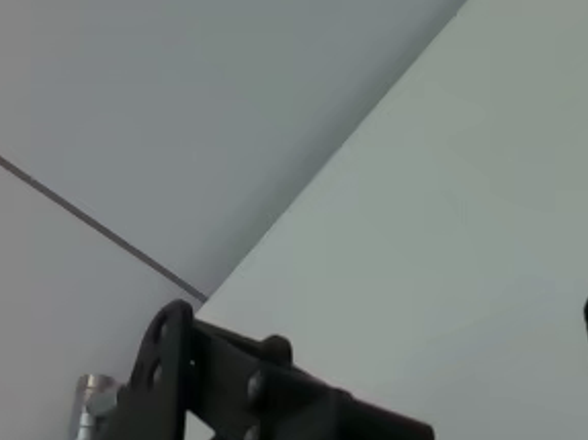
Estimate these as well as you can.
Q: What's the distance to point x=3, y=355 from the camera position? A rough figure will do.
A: 0.73m.
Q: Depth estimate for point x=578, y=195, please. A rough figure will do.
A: 0.53m.
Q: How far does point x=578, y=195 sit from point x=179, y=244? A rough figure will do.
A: 0.28m.
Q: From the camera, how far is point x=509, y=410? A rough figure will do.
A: 0.49m.
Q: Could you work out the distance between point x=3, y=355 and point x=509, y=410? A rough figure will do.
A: 0.34m.
